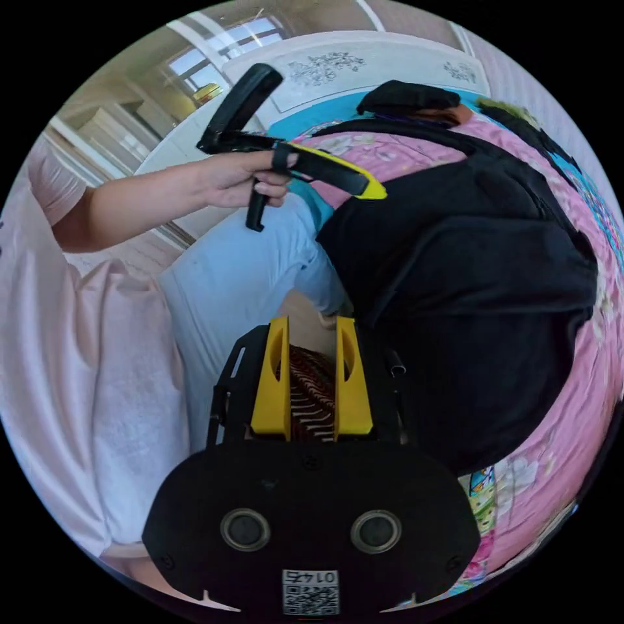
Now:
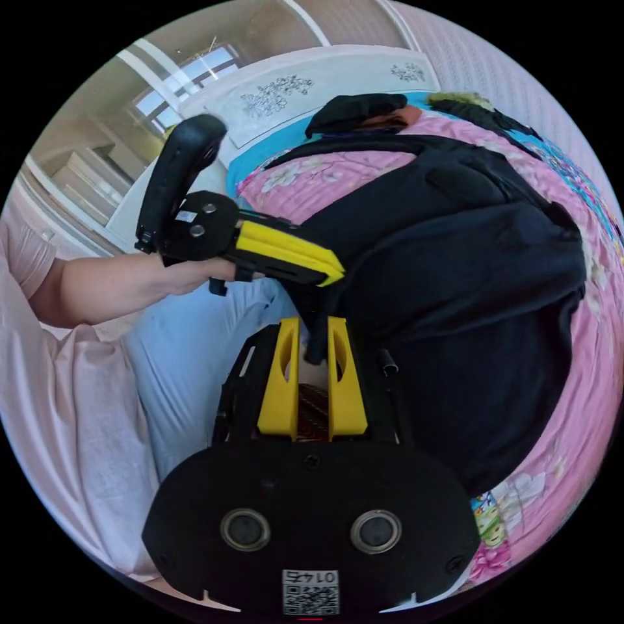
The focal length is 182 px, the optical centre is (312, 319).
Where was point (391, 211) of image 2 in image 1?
[446, 197]
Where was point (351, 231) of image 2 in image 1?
[411, 205]
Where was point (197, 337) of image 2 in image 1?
[240, 281]
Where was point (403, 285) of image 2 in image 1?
[455, 258]
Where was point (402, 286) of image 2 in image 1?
[454, 258]
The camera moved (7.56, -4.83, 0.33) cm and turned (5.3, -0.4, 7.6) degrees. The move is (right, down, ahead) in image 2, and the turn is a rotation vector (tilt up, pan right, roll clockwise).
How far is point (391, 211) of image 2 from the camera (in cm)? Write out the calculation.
Match in image 1: (446, 197)
Lens distortion: too large to triangulate
Depth by eye ≈ 21.4 cm
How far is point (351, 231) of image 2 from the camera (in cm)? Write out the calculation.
Match in image 1: (411, 205)
Lens distortion: too large to triangulate
Depth by eye ≈ 23.6 cm
